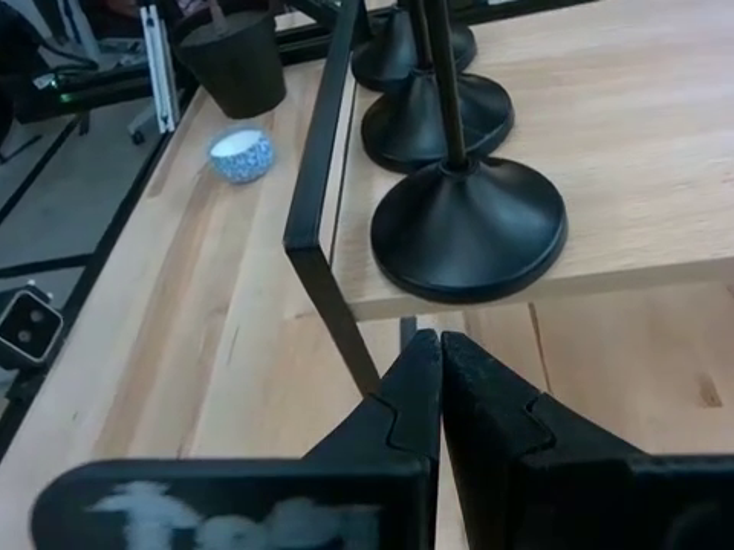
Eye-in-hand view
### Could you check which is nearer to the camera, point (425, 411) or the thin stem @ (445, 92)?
point (425, 411)

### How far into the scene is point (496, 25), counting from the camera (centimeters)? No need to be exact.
28 centimeters

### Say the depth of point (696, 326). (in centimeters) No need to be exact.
28 centimeters

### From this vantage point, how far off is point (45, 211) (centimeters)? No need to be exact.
218 centimeters

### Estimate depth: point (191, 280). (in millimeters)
423 millimeters

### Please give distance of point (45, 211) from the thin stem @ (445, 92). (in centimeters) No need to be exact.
246 centimeters

